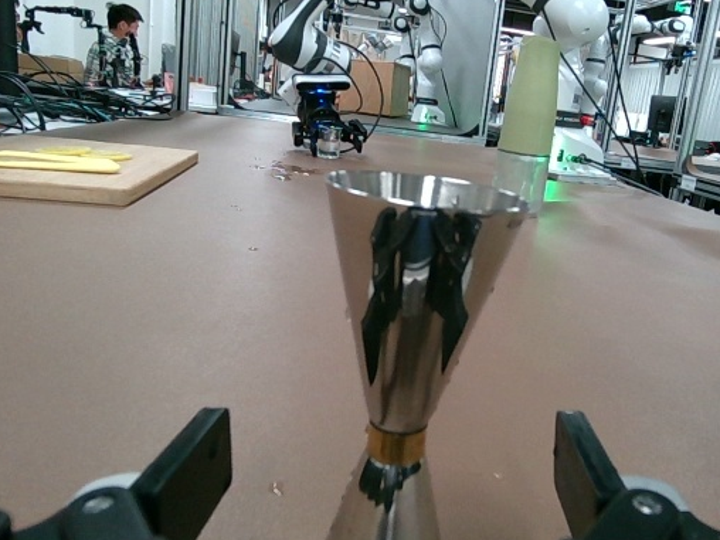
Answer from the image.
In 3D, how far are the fingertips from the top-heavy silver cup at (418, 335)?
Answer: 5.5 centimeters
